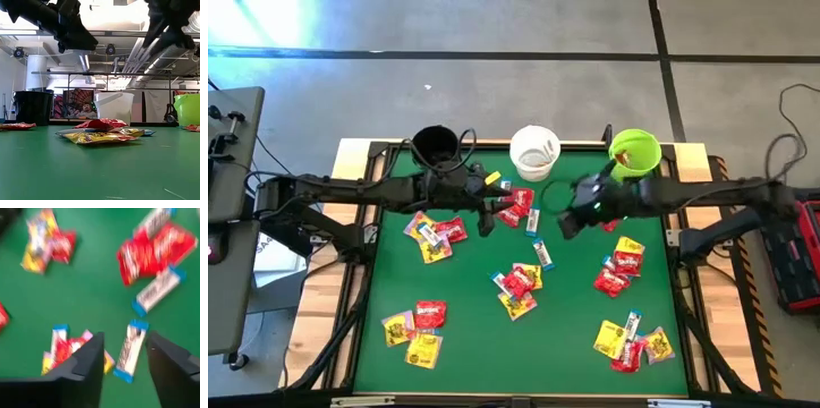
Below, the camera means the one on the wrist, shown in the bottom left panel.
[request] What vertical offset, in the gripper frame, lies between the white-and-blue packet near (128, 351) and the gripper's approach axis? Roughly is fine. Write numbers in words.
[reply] five inches down
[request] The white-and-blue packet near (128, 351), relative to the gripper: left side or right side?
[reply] right
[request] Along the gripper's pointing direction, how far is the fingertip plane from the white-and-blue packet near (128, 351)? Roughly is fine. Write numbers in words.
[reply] six inches
